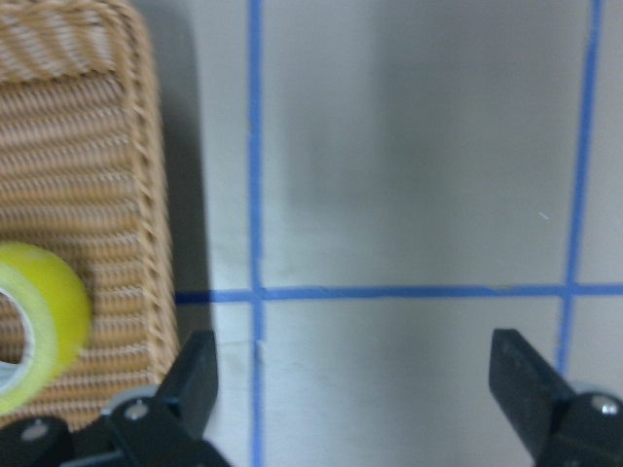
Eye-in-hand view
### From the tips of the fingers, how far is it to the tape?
24.9 centimetres

